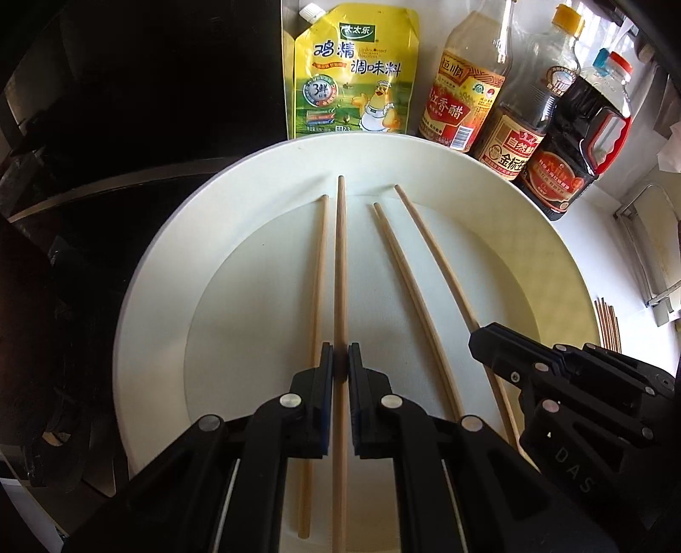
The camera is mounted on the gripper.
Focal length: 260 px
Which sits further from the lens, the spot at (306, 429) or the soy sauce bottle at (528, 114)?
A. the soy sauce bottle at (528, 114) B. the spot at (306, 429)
A.
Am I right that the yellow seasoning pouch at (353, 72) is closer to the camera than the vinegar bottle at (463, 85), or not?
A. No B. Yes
A.
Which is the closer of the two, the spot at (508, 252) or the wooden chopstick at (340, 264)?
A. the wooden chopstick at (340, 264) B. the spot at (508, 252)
A.
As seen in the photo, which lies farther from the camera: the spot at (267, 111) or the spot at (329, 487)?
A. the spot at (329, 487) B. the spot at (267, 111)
B.
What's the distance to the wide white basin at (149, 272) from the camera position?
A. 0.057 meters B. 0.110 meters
B.
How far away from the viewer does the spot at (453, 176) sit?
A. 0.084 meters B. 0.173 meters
B.
